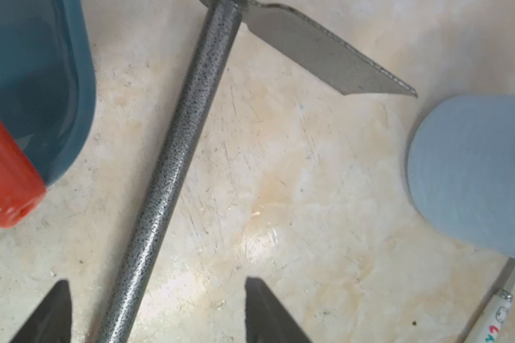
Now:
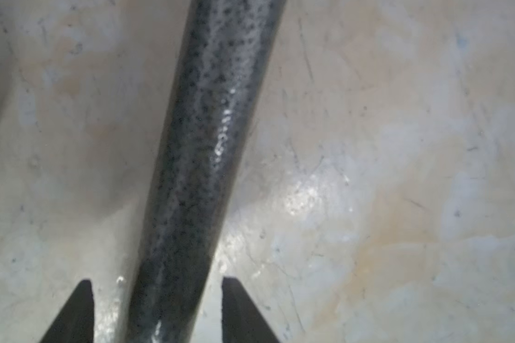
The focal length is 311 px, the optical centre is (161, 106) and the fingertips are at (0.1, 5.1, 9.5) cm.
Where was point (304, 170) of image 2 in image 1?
[229, 158]
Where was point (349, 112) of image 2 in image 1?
[251, 132]
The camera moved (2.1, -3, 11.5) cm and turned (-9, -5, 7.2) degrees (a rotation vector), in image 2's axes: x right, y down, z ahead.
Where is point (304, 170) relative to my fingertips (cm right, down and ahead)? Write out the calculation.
Match in image 1: (229, 158)
Lens distortion: small
Corrected for the turn = (229, 158) rotated by (9, 5, -7.2) degrees = (260, 99)
Shift in y = 99 − 170 = -71 px
Pixels from centre = 99 − 106 = -7 px
Depth = (focal length × move down − pixels from centre × move ahead) ÷ shift = (311 × (-3) − (-7) × 11.5) ÷ (-71) = (-933 − (-80.5)) ÷ (-71) = -852.5 ÷ (-71) = 12.0 cm
Right of the camera ≈ 5.5 cm
Down from the camera ≈ 2.3 cm
From the fingertips = (right, down, depth) − fingertips = (5.5, 2.3, 12.0) − (0.1, 5.1, 9.5) = (5.4, -2.8, 2.5) cm
Between the fingers? no
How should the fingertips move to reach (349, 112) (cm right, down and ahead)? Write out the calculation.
Match in image 1: (251, 132)
Lens distortion: small
Corrected for the turn = (251, 132) rotated by (9, 5, -7.2) degrees = (281, 70)
Shift in x = 281 − 349 = -68 px
Pixels from centre = 281 − 161 = 120 px
Depth = (focal length × move right − pixels from centre × move ahead) ÷ shift = (311 × 2.1 − 120 × 11.5) ÷ (-68) = (653.1 − 1380) ÷ (-68) = -726.9 ÷ (-68) = 10.7 cm
Right of the camera = (x − centre x) × depth ÷ focal length = (349 − 161) × 10.7 ÷ 311 = 6.5 cm
Down from the camera = (y − centre y) × depth ÷ focal length = (112 − 106) × 10.7 ÷ 311 = 0.2 cm
From the fingertips = (right, down, depth) − fingertips = (6.5, 0.2, 10.7) − (0.1, 5.1, 9.5) = (6.4, -4.9, 1.2) cm
Between the fingers? no
